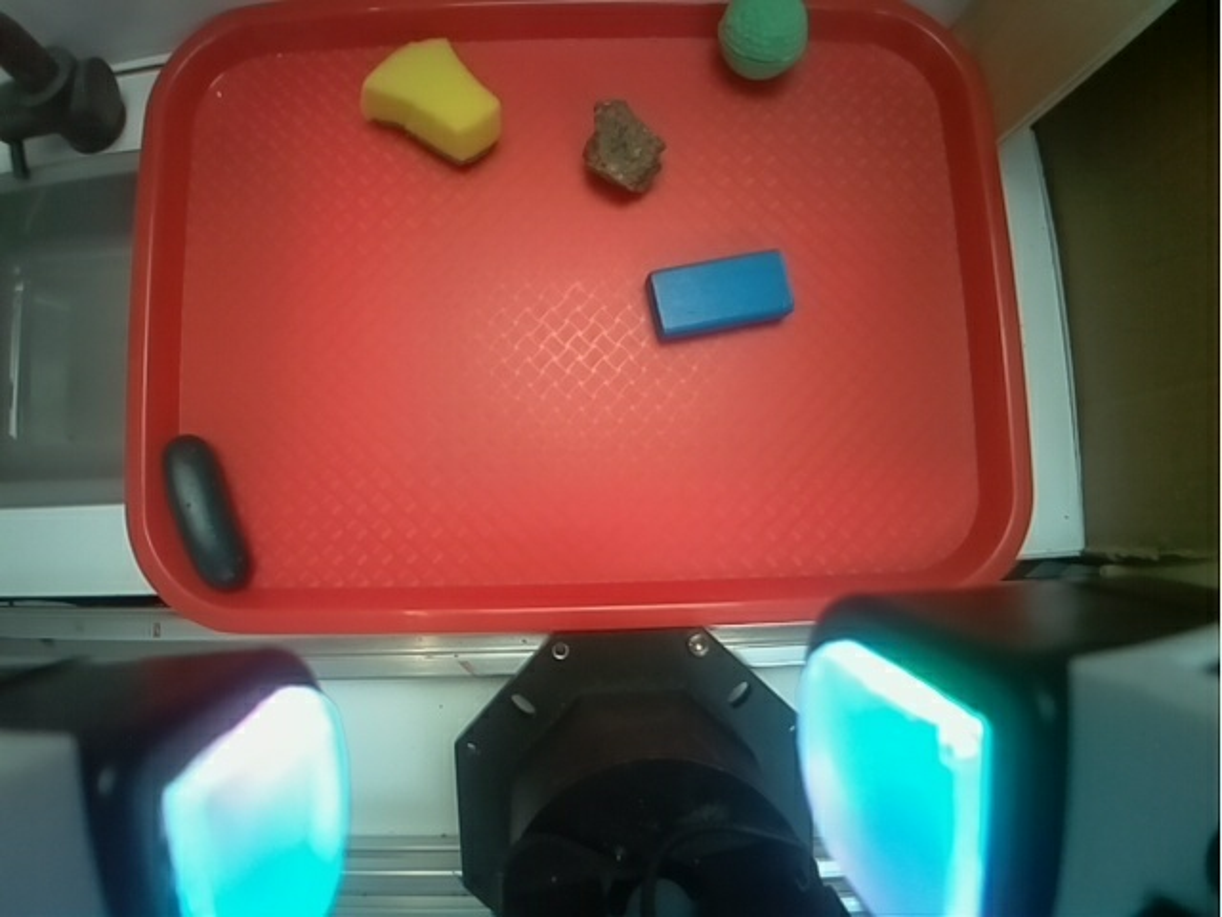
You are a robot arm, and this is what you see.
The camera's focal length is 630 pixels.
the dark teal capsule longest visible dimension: 71 mm
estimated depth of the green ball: 273 mm
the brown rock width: 34 mm
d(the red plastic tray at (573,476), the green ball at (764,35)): 218 mm
